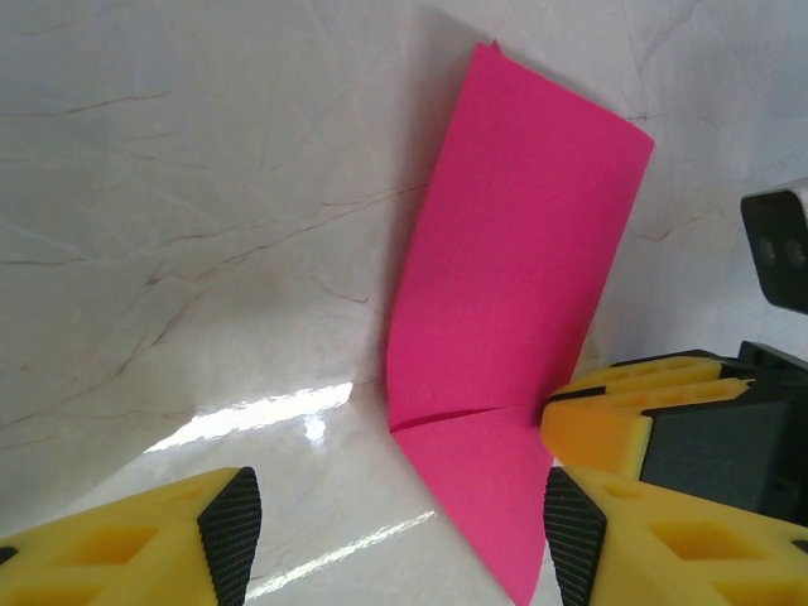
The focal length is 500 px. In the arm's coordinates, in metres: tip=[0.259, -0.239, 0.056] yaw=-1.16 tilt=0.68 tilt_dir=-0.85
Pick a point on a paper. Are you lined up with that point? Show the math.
Paper: at (505, 291)
Going straight down, the gripper lands at: (302, 414)
Error right in the picture ≈ 0.070 m
Error up in the picture ≈ 0.022 m
Picture right, in the arm's axes = (cos(yaw), sin(yaw)) = (cos(-1.16), sin(-1.16)) = (0.399, -0.917)
Picture up, in the arm's axes = (-sin(yaw), cos(yaw)) = (0.917, 0.399)
Move = error right × picture right + error up × picture up = 0.070 × (0.399, -0.917) + 0.022 × (0.917, 0.399) = (0.048, -0.055) m
Target = tip + move = (0.259, -0.239) + (0.048, -0.055) = (0.307, -0.294) m
Distance to move = √(0.048² + (-0.055)²) = 0.073 m
Lined up (within 0.02 m)? 0.073 ≥ 0.02, so no
